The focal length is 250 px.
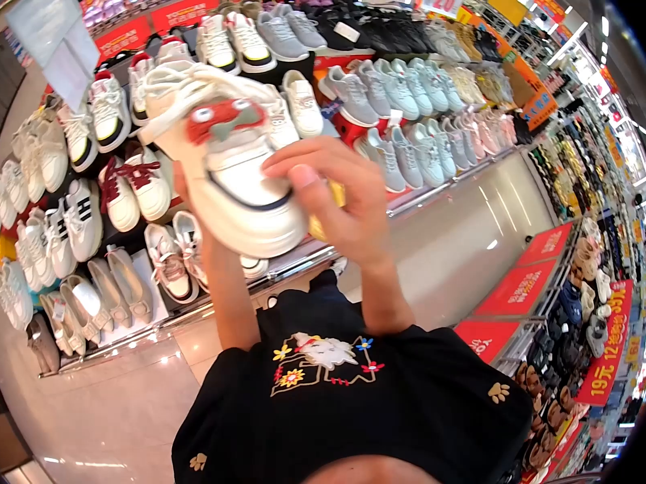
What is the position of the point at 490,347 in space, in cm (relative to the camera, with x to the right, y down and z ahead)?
(93.7, 57.9, 104.8)

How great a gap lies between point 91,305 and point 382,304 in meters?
0.778

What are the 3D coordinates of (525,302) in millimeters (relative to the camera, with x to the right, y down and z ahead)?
(1396, 410, 1238)

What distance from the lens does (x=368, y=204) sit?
0.584 feet

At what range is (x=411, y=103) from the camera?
76.2cm

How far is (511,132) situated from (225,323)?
169.2 cm

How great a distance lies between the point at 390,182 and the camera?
0.781m

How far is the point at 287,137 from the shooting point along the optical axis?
0.617 metres

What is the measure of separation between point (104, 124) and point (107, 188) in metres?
0.171

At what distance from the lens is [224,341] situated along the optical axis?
36.2cm

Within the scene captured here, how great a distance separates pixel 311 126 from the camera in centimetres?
64.7

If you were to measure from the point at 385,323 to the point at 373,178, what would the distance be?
24.4 centimetres

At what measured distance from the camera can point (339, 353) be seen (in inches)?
12.84

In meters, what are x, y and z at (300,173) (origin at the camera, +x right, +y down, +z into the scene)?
(-0.015, -0.045, 0.158)

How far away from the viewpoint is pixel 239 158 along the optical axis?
0.563ft

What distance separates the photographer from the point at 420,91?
76.6 cm

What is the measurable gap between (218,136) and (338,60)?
0.841 metres
